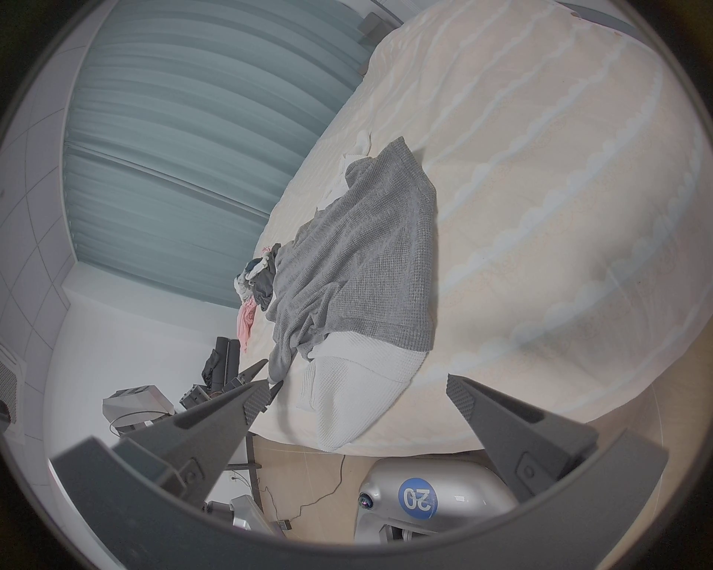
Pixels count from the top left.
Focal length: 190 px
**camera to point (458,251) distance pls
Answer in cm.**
17.9 cm

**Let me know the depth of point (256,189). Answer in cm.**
140.8 cm

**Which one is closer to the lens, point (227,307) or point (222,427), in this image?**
point (222,427)

